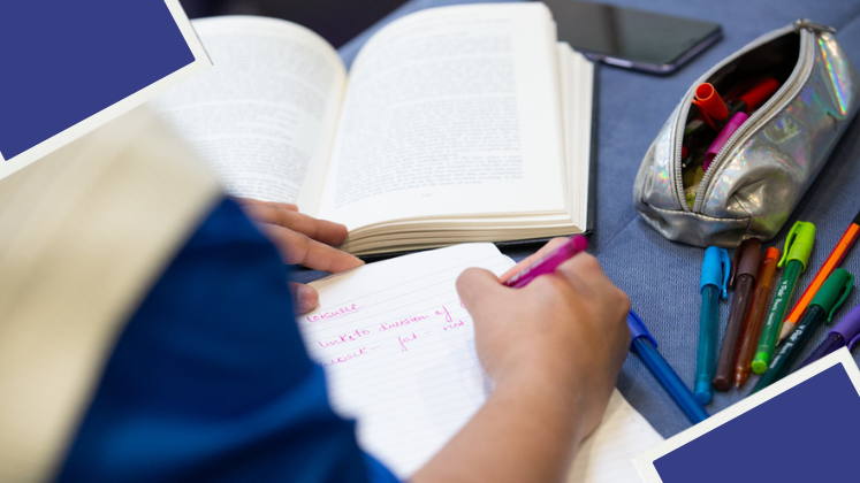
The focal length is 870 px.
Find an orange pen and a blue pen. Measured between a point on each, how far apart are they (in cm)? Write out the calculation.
Orange pen: pixel (756, 315), depth: about 60.5 cm
Blue pen: pixel (709, 319), depth: about 61.2 cm
Gap across the image: about 3.1 cm
Depth gap = 61.2 - 60.5 = 0.7 cm
Distance = sqrt(gap across the image^2 + depth gap^2) = sqrt(3.1^2 + 0.7^2) = 3.2 cm
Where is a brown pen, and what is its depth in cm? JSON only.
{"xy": [738, 308], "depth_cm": 60.9}
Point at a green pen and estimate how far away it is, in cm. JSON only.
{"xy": [784, 290], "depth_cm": 61.9}
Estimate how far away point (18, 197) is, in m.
0.380
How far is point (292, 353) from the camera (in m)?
0.418
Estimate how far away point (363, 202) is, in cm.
73.8
